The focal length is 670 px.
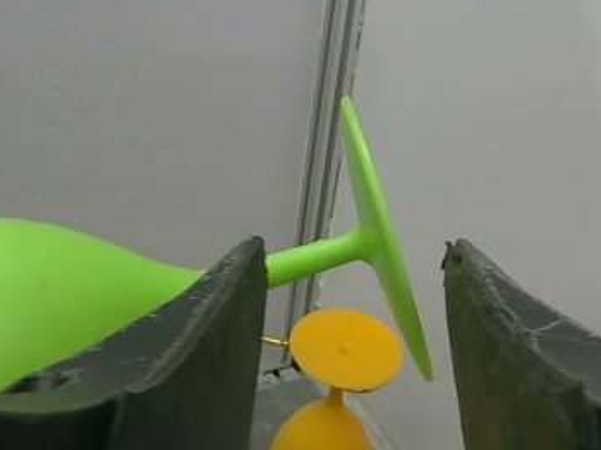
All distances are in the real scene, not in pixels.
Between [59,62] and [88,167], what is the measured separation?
0.11 m

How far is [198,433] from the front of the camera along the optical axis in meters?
0.08

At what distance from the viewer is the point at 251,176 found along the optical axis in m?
0.79

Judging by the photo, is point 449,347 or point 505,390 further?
point 449,347

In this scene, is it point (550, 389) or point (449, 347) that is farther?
point (449, 347)

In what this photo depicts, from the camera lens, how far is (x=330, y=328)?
469 mm

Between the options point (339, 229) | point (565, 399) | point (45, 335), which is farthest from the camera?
point (339, 229)

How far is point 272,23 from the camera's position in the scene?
715 mm

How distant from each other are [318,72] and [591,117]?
0.37 meters

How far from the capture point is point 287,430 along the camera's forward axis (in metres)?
0.50

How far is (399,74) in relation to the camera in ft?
2.22

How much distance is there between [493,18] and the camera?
54.3cm

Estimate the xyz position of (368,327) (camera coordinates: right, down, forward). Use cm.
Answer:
(4.8, 7.1, 47.3)

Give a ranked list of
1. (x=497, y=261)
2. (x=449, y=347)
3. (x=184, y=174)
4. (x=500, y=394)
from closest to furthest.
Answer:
(x=500, y=394), (x=497, y=261), (x=449, y=347), (x=184, y=174)

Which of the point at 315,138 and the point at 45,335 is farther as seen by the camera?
the point at 315,138

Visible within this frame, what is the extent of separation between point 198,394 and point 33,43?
0.61 meters

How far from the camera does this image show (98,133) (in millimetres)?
685

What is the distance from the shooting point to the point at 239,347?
4.34 inches

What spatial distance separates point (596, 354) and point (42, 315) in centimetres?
12.0

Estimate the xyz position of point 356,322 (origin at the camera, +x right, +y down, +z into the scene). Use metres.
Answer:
(0.040, 0.068, 0.475)

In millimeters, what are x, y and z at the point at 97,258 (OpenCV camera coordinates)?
(-50, 8, 171)

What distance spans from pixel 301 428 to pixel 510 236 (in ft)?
0.75

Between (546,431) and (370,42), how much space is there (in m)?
0.69
